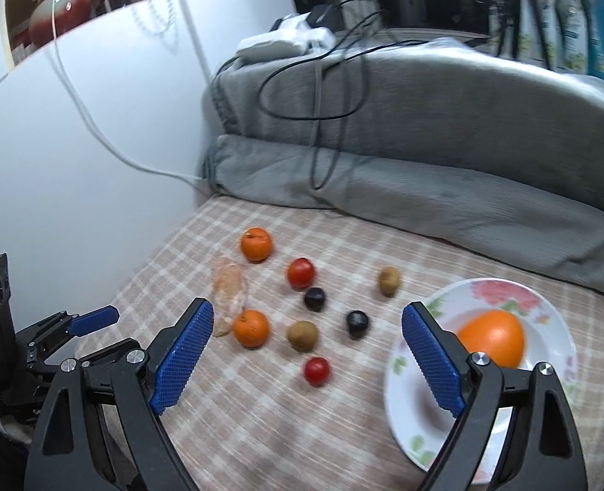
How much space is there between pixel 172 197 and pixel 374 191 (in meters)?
0.342

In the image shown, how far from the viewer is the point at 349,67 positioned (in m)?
0.248

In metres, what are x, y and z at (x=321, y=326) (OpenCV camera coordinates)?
(0.019, 0.080, 0.250)

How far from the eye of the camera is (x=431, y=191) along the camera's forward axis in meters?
0.260

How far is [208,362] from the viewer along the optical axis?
242 millimetres

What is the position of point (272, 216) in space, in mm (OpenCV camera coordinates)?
(-44, -43, 383)

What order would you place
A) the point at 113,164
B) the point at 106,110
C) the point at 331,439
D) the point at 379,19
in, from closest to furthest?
the point at 331,439 < the point at 106,110 < the point at 113,164 < the point at 379,19

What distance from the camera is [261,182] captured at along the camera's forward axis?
0.400 m

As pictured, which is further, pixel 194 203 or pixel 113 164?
pixel 194 203

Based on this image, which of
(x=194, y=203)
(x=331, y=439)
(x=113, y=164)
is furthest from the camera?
(x=194, y=203)

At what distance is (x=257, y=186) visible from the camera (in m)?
0.406

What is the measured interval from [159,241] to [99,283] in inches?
5.43

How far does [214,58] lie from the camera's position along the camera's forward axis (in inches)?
14.59

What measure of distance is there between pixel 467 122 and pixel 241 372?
0.343 m

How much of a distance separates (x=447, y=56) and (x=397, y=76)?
6.2 centimetres

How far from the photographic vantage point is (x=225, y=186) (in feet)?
1.407

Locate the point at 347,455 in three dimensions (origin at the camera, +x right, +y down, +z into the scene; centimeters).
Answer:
(3.5, 16.8, 15.7)

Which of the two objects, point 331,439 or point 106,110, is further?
point 106,110

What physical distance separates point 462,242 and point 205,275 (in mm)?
321

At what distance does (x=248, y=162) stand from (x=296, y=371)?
0.326m

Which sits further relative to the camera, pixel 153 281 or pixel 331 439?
pixel 153 281

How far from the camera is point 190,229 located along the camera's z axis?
0.408m

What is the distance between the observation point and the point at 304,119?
0.340 meters
